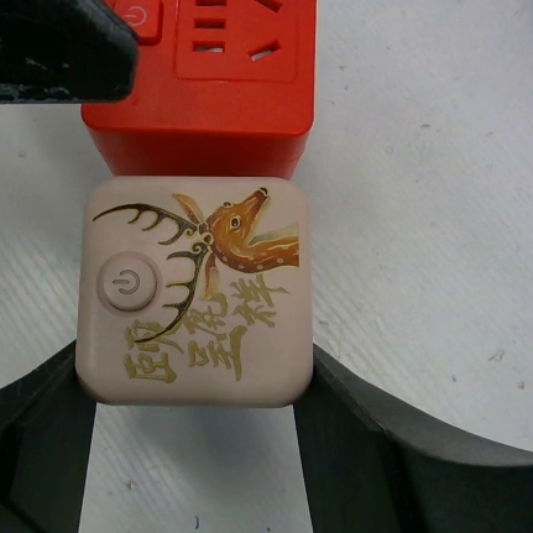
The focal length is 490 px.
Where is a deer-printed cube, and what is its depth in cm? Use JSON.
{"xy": [194, 306], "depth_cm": 11.3}
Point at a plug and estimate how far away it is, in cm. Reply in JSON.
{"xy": [219, 104], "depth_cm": 12.1}
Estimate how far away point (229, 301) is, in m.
0.113
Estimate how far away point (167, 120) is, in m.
0.121
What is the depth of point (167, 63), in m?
0.123
